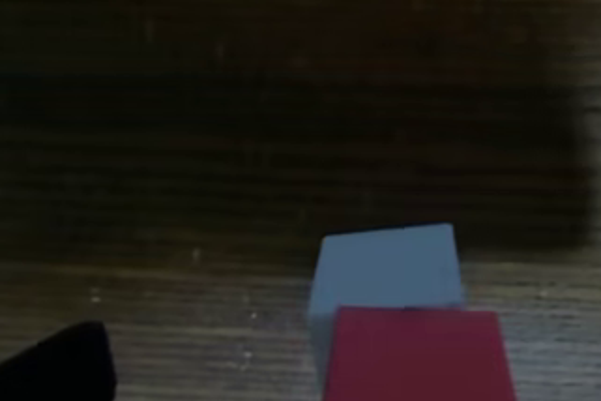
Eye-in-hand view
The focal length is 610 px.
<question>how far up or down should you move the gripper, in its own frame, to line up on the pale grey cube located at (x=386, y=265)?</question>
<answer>up 0.6cm</answer>
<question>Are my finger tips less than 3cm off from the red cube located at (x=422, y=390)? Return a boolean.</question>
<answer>true</answer>
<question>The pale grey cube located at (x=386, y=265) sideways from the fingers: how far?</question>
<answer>left 0.2cm</answer>
